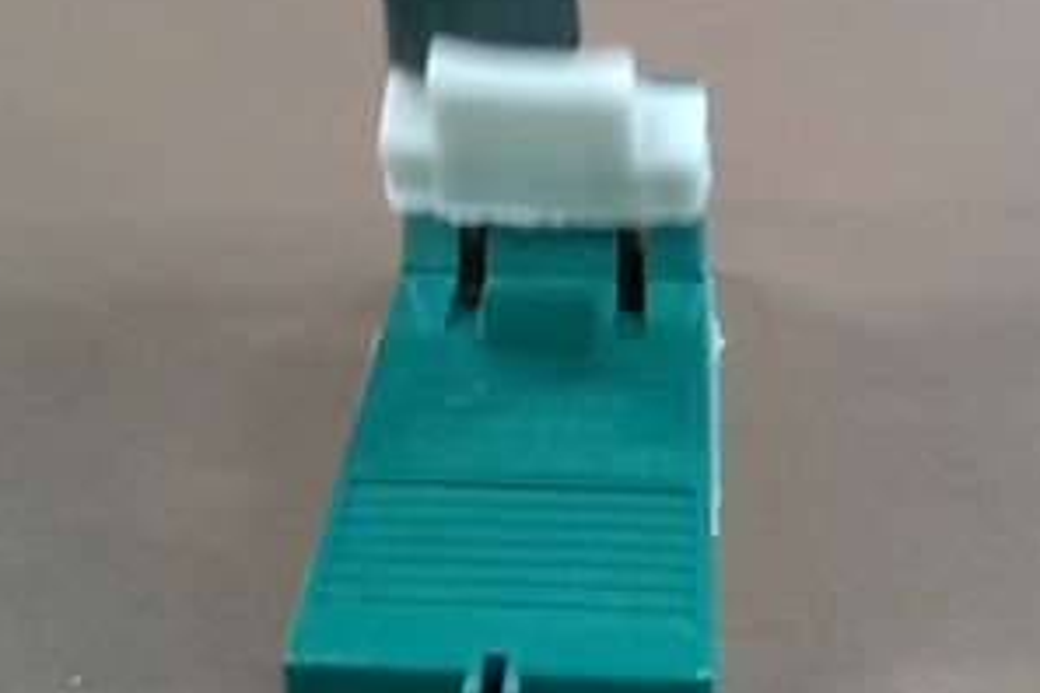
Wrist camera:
* **the white lever tip-to-tip length:** 4.2 cm.
* **the white lever_width:** 2.4 cm.
